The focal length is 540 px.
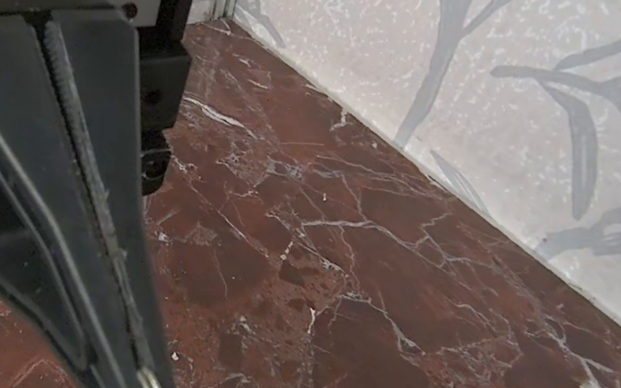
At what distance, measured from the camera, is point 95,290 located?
0.09m

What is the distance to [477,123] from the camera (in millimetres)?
734

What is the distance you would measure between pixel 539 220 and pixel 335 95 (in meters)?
0.29

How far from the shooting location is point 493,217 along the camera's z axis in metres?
0.75

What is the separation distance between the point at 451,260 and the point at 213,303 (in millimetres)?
270

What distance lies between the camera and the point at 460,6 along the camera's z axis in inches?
27.91

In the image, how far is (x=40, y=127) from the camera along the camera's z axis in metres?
0.10

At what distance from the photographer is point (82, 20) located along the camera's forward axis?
4.44 inches

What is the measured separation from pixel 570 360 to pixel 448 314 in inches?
4.17

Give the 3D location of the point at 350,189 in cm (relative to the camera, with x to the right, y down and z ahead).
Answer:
(3.7, -0.6, 67.4)

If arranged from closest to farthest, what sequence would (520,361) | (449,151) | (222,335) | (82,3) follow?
(82,3)
(222,335)
(520,361)
(449,151)

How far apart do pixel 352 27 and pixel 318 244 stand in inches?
13.95

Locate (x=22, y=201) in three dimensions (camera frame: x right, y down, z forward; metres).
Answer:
(-0.055, 0.002, 0.095)

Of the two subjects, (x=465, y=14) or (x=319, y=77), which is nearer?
(x=465, y=14)

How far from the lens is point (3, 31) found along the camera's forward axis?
0.10m

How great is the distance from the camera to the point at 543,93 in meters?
0.68

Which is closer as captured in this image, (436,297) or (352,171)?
(436,297)

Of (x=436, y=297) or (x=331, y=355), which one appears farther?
(x=436, y=297)

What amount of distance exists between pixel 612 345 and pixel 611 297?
75 millimetres

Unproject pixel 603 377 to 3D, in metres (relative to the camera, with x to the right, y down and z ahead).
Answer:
(0.242, 0.149, 0.588)

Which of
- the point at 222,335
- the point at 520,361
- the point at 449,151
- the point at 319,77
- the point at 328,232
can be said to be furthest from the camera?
the point at 319,77

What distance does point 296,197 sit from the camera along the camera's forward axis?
2.077ft

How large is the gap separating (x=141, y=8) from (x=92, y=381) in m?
0.09
